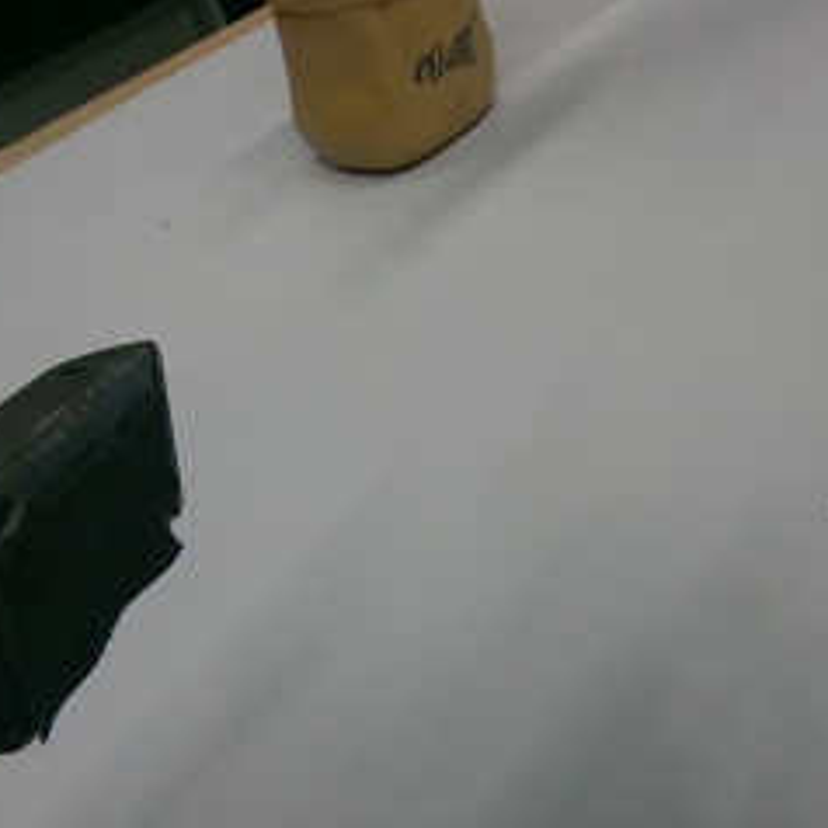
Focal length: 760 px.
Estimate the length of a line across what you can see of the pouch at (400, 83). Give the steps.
True size ~ 8.1 cm
Edges: (290, 83), (495, 83)
Apparent size = 495 - 290 = 205 px
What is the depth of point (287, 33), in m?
0.269
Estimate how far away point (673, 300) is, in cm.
20.9
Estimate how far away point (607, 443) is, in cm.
17.7
